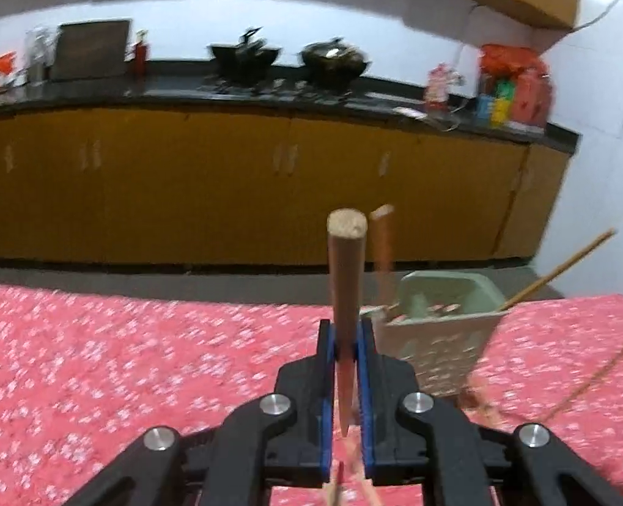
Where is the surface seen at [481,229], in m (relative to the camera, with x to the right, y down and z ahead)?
(0.851, -0.115, 1.752)

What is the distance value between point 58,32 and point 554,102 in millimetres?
2709

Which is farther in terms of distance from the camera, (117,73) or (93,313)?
(117,73)

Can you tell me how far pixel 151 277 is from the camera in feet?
4.932

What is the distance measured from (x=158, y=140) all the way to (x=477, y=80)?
177.9 centimetres

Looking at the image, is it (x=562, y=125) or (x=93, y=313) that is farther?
(x=562, y=125)

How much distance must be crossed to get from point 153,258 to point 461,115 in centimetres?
159.5

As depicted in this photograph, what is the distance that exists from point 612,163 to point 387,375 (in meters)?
2.011

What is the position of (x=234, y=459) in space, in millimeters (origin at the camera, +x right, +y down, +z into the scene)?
(-15, 38, 60)

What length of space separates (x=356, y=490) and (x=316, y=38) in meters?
1.869

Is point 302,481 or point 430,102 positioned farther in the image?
point 430,102

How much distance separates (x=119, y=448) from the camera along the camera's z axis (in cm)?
27.6

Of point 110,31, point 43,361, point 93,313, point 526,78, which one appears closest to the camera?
point 43,361

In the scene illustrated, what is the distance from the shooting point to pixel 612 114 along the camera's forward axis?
133.7 cm

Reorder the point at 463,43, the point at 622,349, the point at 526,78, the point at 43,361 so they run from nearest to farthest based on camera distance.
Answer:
the point at 43,361
the point at 622,349
the point at 526,78
the point at 463,43

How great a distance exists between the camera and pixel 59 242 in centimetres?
133.9

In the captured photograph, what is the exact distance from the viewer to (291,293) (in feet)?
5.094

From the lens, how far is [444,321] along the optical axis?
0.926ft

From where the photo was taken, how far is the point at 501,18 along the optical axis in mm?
1716

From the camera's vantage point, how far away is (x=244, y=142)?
1316 millimetres

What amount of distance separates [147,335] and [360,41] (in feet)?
5.893

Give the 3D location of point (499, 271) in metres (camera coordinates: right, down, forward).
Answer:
(1.035, 0.110, 1.893)

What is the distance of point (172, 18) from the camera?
1.458 metres
